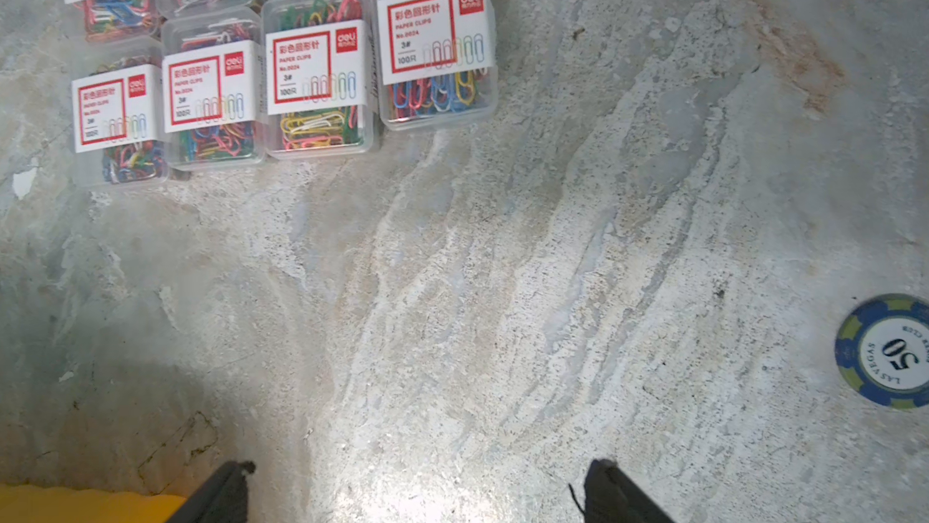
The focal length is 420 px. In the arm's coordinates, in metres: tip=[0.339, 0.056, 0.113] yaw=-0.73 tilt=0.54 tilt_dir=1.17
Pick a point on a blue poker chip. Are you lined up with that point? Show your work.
Blue poker chip: at (898, 352)
Where the gripper would land: (453, 371)
Gap right in the image ≈ 0.177 m
Gap up in the image ≈ 0.016 m
Image right, in the arm's axes = (cos(yaw), sin(yaw)) = (cos(-0.73), sin(-0.73)) = (0.745, -0.667)
Image up, in the arm's axes = (-sin(yaw), cos(yaw)) = (0.667, 0.745)
Move = gap right × image right + gap up × image up = 0.177 × (0.745, -0.667) + 0.016 × (0.667, 0.745) = (0.143, -0.106) m
New position = tip + move = (0.339, 0.056) + (0.143, -0.106) = (0.482, -0.050) m
Distance to move = √(0.143² + (-0.106)²) = 0.178 m
Lined up (within 0.02 m)? 0.178 ≥ 0.02, so no
